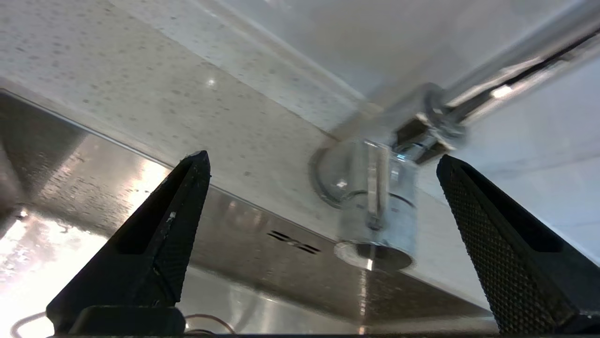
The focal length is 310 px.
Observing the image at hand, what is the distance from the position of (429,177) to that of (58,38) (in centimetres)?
31.8

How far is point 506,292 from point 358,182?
115 millimetres

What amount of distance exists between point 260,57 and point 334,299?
31.7 centimetres

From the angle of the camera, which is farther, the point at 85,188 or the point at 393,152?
the point at 85,188

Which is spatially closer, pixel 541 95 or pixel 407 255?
pixel 407 255

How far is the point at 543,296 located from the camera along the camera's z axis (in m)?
0.07

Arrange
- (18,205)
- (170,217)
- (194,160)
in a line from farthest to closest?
(18,205)
(194,160)
(170,217)

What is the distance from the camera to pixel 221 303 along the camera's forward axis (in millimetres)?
404

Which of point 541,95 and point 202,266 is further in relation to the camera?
point 202,266

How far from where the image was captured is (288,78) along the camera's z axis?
0.779 ft

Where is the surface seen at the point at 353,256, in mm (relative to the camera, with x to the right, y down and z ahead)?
(32, 51, 182)

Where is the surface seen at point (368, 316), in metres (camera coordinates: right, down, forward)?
(0.100, 0.211, 0.443)

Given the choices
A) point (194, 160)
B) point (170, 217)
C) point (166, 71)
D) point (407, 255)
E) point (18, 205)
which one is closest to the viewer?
point (170, 217)

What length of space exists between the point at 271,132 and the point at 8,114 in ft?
0.54

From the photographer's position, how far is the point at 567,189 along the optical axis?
30.8 centimetres

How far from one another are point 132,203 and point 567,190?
42.7 cm

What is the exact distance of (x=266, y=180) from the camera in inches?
8.98

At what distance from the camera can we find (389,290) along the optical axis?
335mm

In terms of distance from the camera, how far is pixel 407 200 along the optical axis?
0.18m

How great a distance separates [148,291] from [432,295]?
12.71 inches

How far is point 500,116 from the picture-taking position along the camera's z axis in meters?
0.24

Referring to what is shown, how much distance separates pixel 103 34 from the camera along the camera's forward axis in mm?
195

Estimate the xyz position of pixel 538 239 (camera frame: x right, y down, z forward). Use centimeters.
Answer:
(6.6, 1.9, 8.3)
